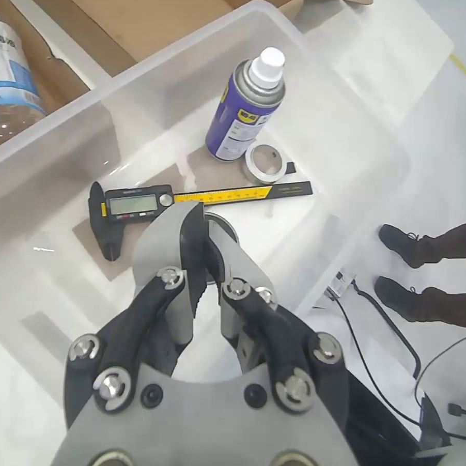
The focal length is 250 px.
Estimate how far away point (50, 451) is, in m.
0.181
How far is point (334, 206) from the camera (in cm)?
29.3
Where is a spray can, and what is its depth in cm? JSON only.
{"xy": [255, 90], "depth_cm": 17.6}
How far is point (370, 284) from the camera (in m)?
1.075
